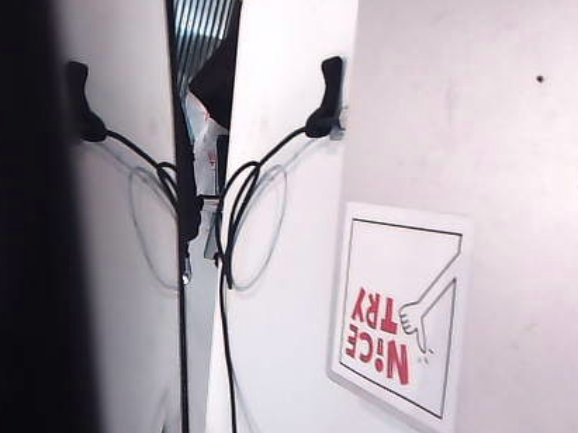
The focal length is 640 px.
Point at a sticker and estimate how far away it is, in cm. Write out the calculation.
Position in the image: (405, 257)
Endpoints: (390, 404), (409, 211)
Span in pixels = sqrt((409 - 390)^2 + (404 - 211)^2) = 194 px
Physical span ≈ 8.9 cm
Distance = focal length * physical span / span in pixels = 640 * 8.9 / 194 = 29.4 cm
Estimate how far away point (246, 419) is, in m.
0.476
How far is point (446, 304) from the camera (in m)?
0.264
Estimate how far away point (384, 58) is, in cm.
31.1
